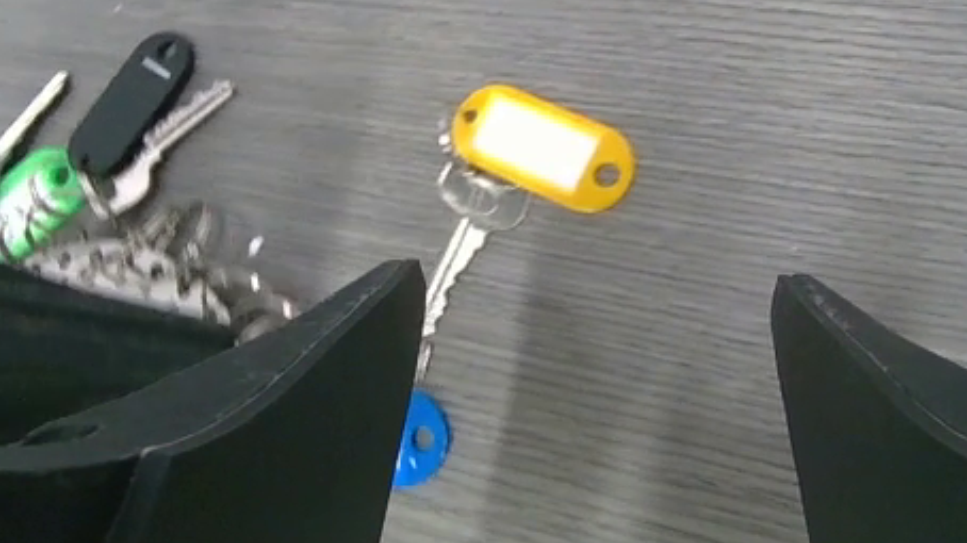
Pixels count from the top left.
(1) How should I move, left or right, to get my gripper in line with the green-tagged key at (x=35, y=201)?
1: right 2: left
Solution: 2
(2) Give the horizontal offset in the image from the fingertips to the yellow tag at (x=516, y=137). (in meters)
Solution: Left 0.020 metres.
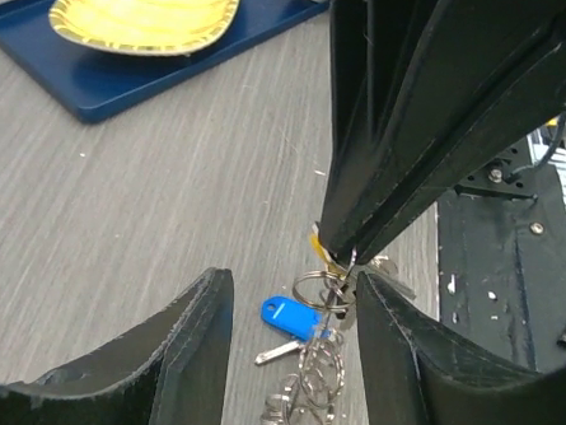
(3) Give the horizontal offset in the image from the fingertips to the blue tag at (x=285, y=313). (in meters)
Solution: Left 0.009 metres.
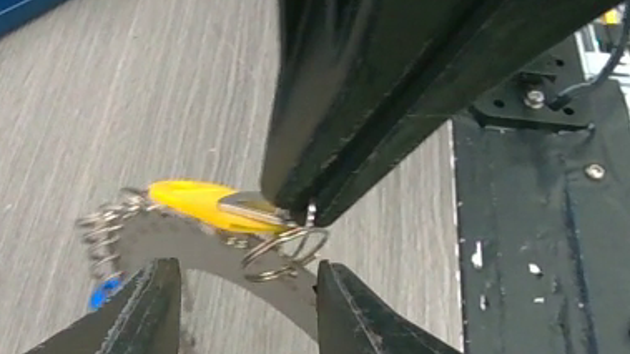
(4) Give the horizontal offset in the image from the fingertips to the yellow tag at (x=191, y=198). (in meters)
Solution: Left 0.013 metres.
